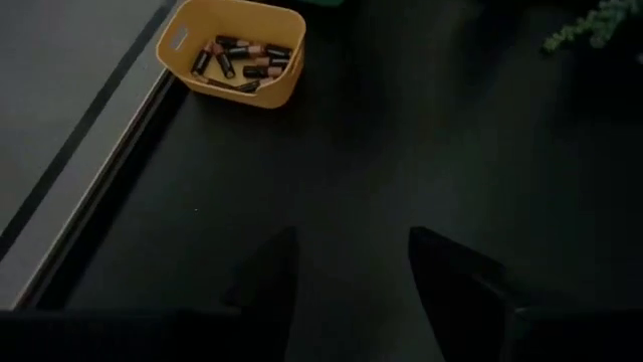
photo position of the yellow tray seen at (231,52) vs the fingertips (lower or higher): Higher.
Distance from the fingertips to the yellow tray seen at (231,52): 36.4 cm.
